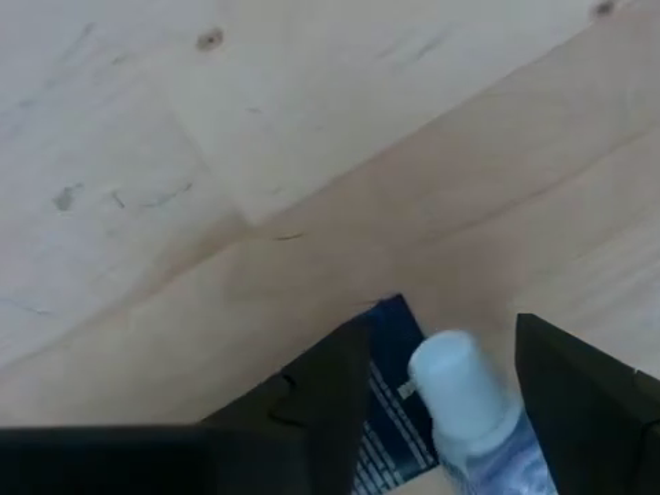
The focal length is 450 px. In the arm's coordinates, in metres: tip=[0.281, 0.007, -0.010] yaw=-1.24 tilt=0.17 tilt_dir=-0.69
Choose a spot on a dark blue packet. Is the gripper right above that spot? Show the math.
Dark blue packet: at (387, 392)
Where the gripper would land: (438, 329)
Gap right in the image ~ -0.013 m
Gap up in the image ~ -0.013 m
Image right, in the arm's axes = (cos(yaw), sin(yaw)) = (cos(-1.24), sin(-1.24)) = (0.325, -0.946)
Image up, in the arm's axes = (-sin(yaw), cos(yaw)) = (0.946, 0.325)
Move = gap right * image right + gap up * image up = -0.013 * (0.325, -0.946) + (-0.013) * (0.946, 0.325) = (-0.017, 0.008) m
Target = tip + move = (0.281, 0.007) + (-0.017, 0.008) = (0.264, 0.015) m
Length of the move = sqrt((-0.017)**2 + 0.008**2) = 0.019 m
Lined up (within 0.02 m)? 0.019 < 0.02, so yes
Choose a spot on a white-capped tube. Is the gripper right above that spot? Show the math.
White-capped tube: at (455, 399)
Where the gripper would land: (438, 329)
Gap right in the image ~ 0.001 m
Gap up in the image ~ -0.011 m
Image right, in the arm's axes = (cos(yaw), sin(yaw)) = (cos(-1.24), sin(-1.24)) = (0.325, -0.946)
Image up, in the arm's axes = (-sin(yaw), cos(yaw)) = (0.946, 0.325)
Move = gap right * image right + gap up * image up = 0.001 * (0.325, -0.946) + (-0.011) * (0.946, 0.325) = (-0.010, -0.005) m
Target = tip + move = (0.281, 0.007) + (-0.010, -0.005) = (0.271, 0.002) m
Length of the move = sqrt((-0.010)**2 + (-0.005)**2) = 0.011 m
Lined up (within 0.02 m)? 0.011 < 0.02, so yes
